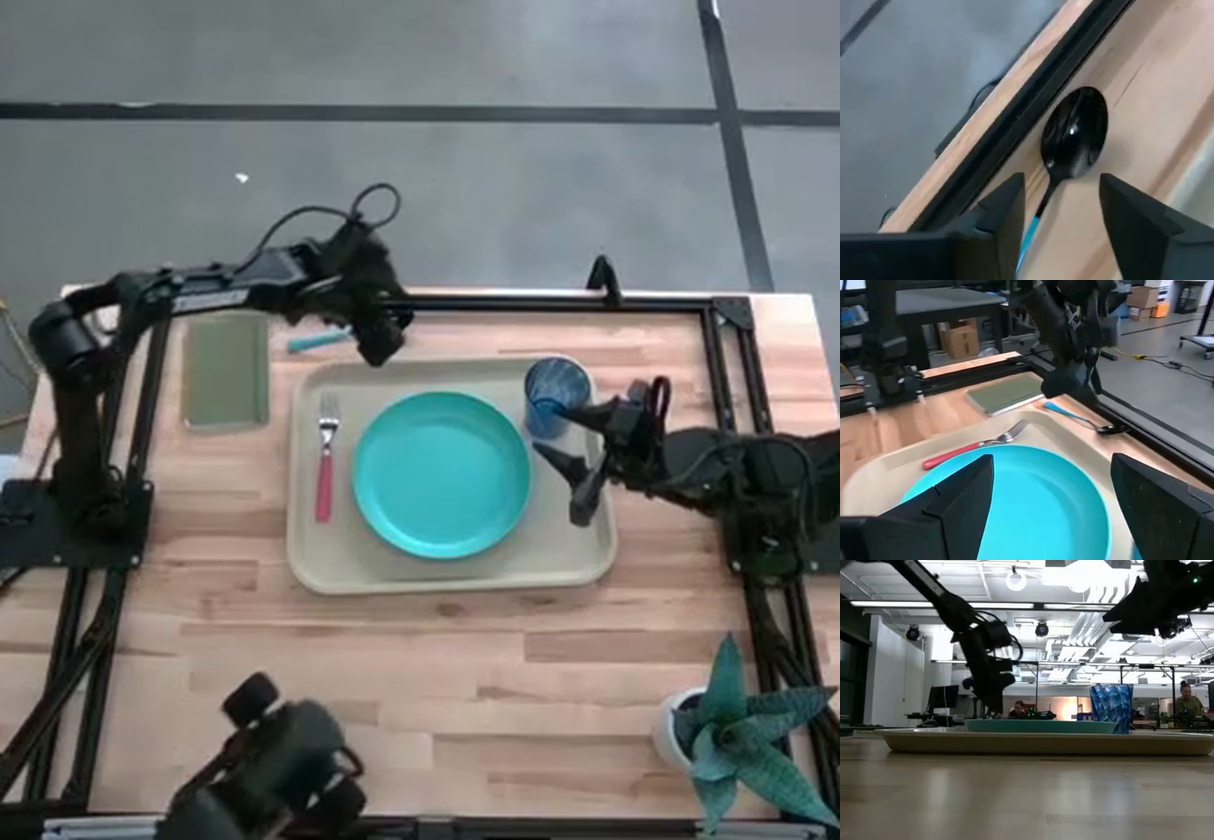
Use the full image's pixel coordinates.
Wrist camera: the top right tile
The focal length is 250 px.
<question>if the hand moves 4 cm straight ahead, does it still fall short of the dark bowl near x=1075, y=138</question>
<answer>yes</answer>
<question>how far in front of the tool tip is the handle near x=1033, y=225, along the approach
(in cm) Answer in a sentence.</question>
<answer>Looking down the gripper's axis, the fingertips are behind the handle near x=1033, y=225 by 4.4 cm.</answer>
<question>Sideways adjustment for the dark bowl near x=1075, y=138, in cm? Answer in a sentence.</question>
<answer>Seen from the wrist camera, the dark bowl near x=1075, y=138 is offset from the fingertips by 0.9 cm right.</answer>
<question>Lateral offset, tool tip to the handle near x=1033, y=225, in cm? Answer in a sentence.</question>
<answer>With respect to the gripper tips, the lateral displacement of the handle near x=1033, y=225 is 1.9 cm left.</answer>
<question>Looking through the wrist camera, do I go up or down to face the handle near x=1033, y=225 head-on? Answer in a sentence.</question>
<answer>Pointing the TCP at the handle near x=1033, y=225 means moving it in the image down.</answer>
